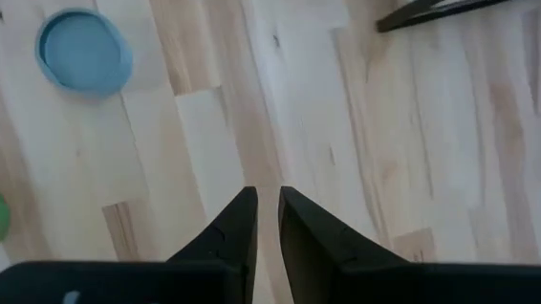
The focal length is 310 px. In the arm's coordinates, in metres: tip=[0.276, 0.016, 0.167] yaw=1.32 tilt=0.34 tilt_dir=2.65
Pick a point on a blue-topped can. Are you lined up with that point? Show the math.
Blue-topped can: at (82, 51)
Going straight down, the gripper lands at: (236, 163)
Offset right in the picture ≈ -0.124 m
Offset up in the picture ≈ 0.092 m
Picture right, in the arm's axes = (cos(yaw), sin(yaw)) = (cos(1.32), sin(1.32)) = (0.248, 0.969)
Picture up, in the arm's axes = (-sin(yaw), cos(yaw)) = (-0.969, 0.248)
Move = offset right × picture right + offset up × picture up = -0.124 × (0.248, 0.969) + 0.092 × (-0.969, 0.248) = (-0.120, -0.097) m
Target = tip + move = (0.276, 0.016) + (-0.120, -0.097) = (0.156, -0.081) m
Length of the move = √((-0.120)² + (-0.097)²) = 0.154 m
Lined up (within 0.02 m)? 0.154 ≥ 0.02, so no
